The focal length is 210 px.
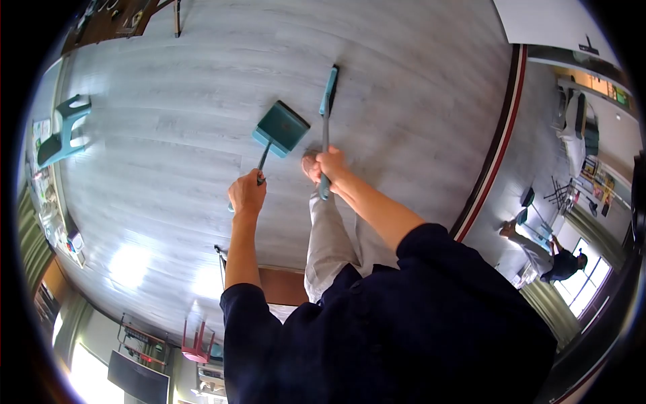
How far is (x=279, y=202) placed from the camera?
1.24 m

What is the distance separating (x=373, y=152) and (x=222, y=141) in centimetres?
88.3

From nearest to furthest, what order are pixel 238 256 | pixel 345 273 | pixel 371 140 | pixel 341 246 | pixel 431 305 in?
1. pixel 431 305
2. pixel 238 256
3. pixel 345 273
4. pixel 341 246
5. pixel 371 140

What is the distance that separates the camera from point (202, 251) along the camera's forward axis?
4.194 feet

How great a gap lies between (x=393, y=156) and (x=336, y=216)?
0.68 metres

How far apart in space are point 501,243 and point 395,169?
2068 millimetres

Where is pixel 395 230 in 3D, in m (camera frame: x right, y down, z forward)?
(0.112, 0.055, 0.361)

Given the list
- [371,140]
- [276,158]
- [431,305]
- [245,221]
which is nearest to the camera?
[431,305]

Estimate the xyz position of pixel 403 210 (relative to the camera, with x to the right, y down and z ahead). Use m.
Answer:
(0.128, 0.019, 0.365)

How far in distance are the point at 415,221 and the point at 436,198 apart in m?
1.26

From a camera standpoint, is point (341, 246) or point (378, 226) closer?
point (378, 226)

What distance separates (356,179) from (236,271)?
11.33 inches

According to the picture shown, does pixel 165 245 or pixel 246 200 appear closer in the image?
pixel 246 200

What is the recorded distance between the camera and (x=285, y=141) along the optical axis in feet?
3.41

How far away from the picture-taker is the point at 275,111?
0.98 m

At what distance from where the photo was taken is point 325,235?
2.251ft

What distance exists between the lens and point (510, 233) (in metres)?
1.84

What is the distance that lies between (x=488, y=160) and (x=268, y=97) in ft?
5.76

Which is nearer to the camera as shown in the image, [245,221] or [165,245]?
[245,221]

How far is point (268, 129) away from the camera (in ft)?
3.24

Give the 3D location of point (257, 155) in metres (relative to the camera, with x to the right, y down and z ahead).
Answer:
(-0.409, -0.245, 1.043)

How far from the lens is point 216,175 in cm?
107.0

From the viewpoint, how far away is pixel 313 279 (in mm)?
570
